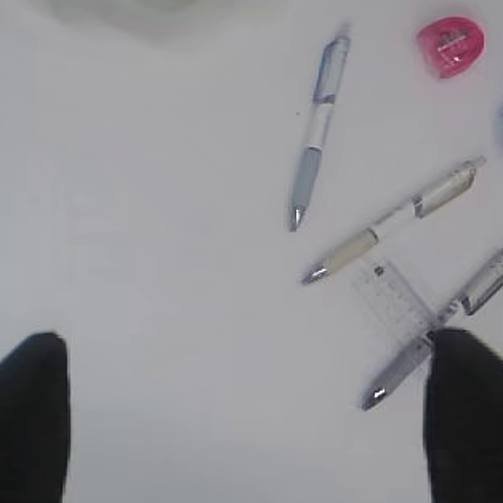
Confirm or deny: the pink sharpener near (450,42) is wider than 30 millimeters. Reply YES or NO.
Answer:
YES
Estimate the camera's range to the pen near (333,58). Answer in millimeters. No need to be exact.
Answer:
523 millimeters
Camera-to-pink sharpener near (450,42) range? Answer in millimeters. No need to be exact.
Answer:
527 millimeters
